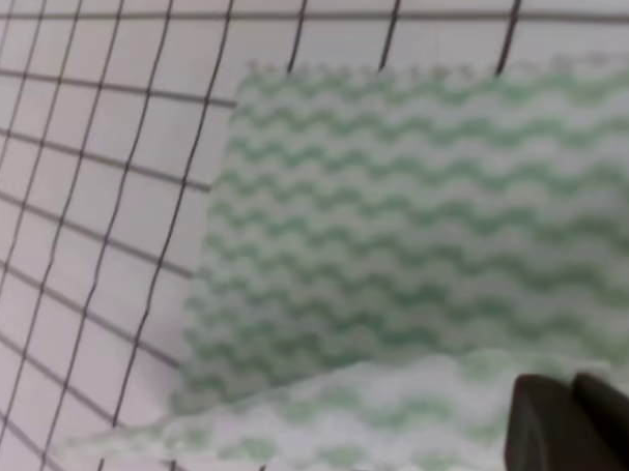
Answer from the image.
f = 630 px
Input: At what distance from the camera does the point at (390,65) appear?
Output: 240 mm
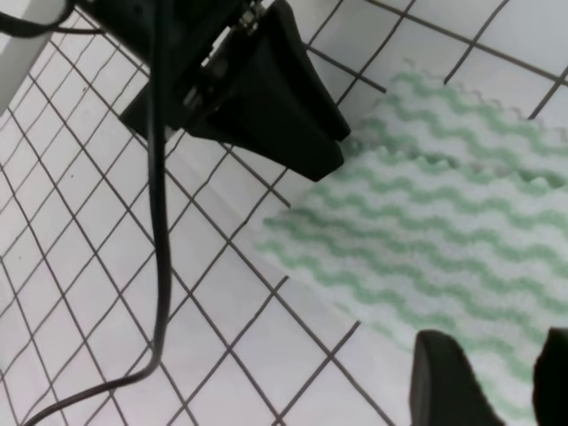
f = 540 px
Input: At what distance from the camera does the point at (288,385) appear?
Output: 259 mm
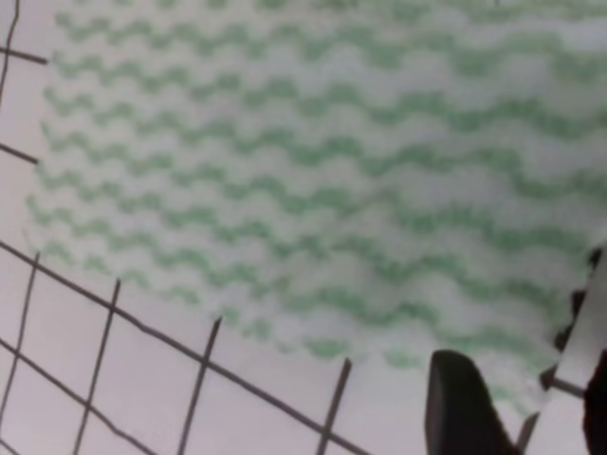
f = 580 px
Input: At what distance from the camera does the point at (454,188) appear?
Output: 149 mm
